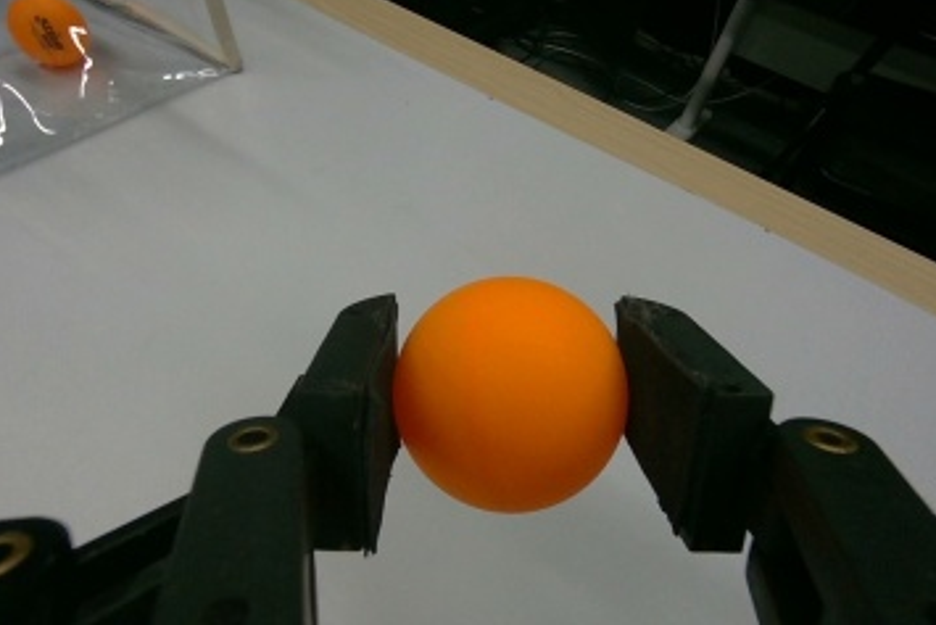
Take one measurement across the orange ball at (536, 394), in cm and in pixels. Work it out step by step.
Physical span ≈ 3.6 cm
Edge pixels: (394, 394), (626, 394)
Span in the image = 626 − 394 = 232 px
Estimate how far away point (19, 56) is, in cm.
35.4
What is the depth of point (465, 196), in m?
0.324
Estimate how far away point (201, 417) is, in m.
0.220
